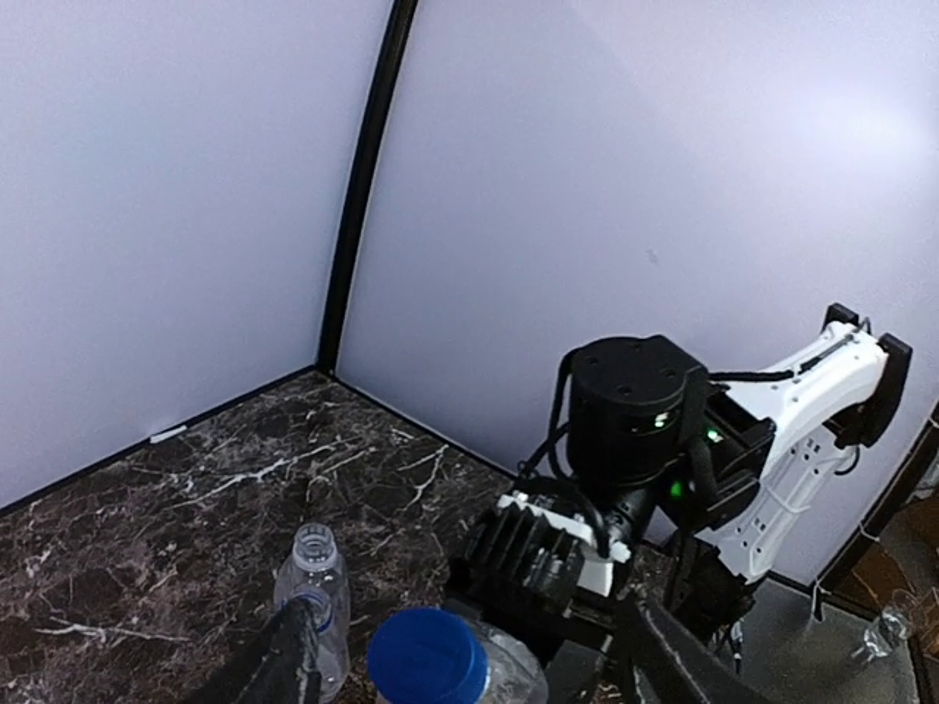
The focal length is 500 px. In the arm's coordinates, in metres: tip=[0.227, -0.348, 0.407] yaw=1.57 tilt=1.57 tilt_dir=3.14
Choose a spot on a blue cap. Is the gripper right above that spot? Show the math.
Blue cap: at (429, 659)
Going straight down, the gripper lands at: (433, 692)
Offset right in the picture ≈ -0.002 m
Offset up in the picture ≈ 0.009 m
Picture right, in the arm's axes = (cos(yaw), sin(yaw)) = (cos(1.57), sin(1.57)) = (0.001, 1.000)
Picture up, in the arm's axes = (-sin(yaw), cos(yaw)) = (-1.000, 0.001)
Move = offset right × picture right + offset up × picture up = -0.002 × (0.001, 1.000) + 0.009 × (-1.000, 0.001) = (-0.009, -0.002) m
Goal = tip + move = (0.227, -0.348) + (-0.009, -0.002) = (0.218, -0.350) m
Length of the move = √((-0.009)² + (-0.002)²) = 0.009 m
Lined up (within 0.02 m)? 0.009 < 0.02, so yes
